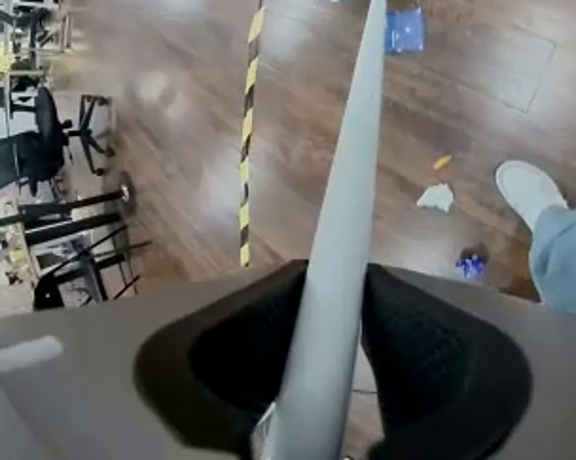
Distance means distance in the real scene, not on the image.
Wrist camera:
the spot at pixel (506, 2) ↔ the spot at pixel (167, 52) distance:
1363 mm
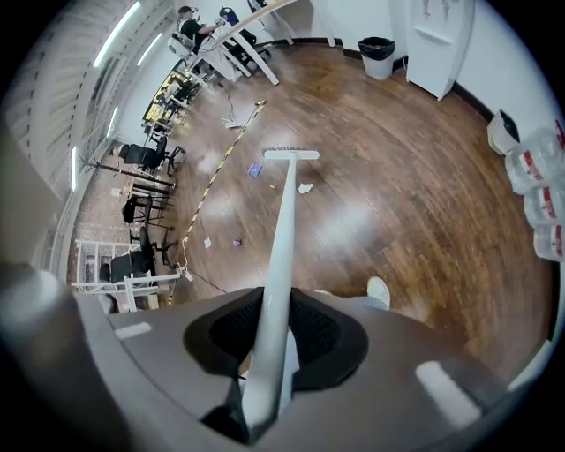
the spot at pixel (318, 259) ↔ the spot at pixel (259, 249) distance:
411 mm
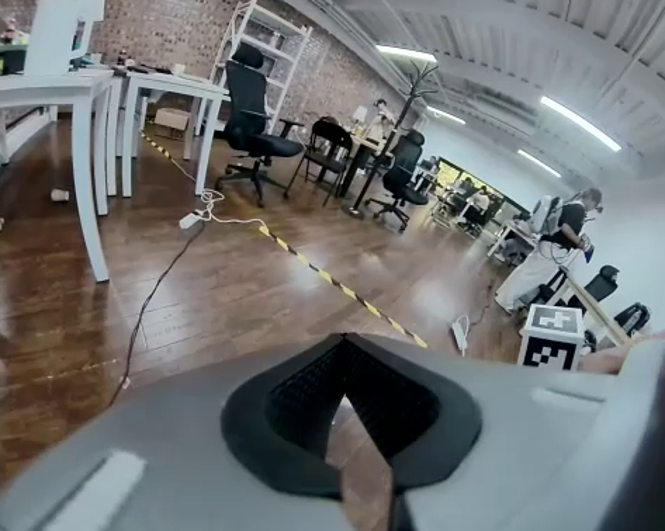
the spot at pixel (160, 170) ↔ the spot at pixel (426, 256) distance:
2689 mm
